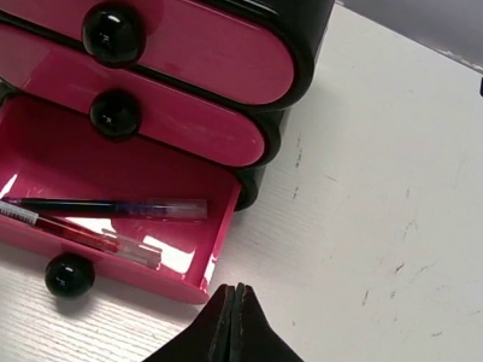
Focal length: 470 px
Q1. Is the black knob seen at (112, 31)'s width under 0.05 m?
A1. Yes

Q2. For the red pen and the black knob seen at (112, 31), which is farther from the camera?
A2. red pen

